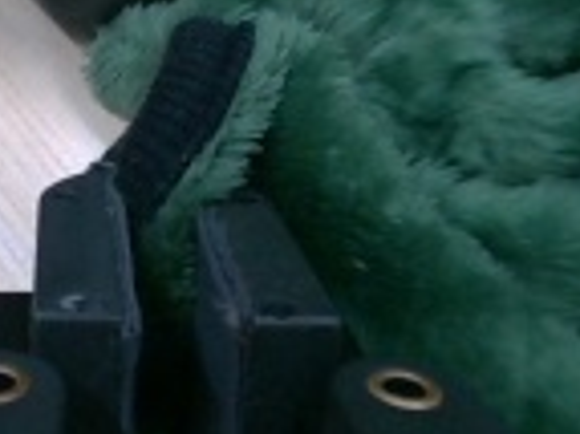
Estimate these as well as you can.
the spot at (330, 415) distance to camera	7.1 cm.
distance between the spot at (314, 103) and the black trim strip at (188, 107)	1.3 cm.
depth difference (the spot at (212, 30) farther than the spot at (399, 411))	2.7 cm.
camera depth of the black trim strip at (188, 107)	9.2 cm.
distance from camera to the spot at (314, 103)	9.3 cm.
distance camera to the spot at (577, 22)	10.3 cm.
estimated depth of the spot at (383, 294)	9.2 cm.
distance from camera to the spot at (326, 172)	9.3 cm.
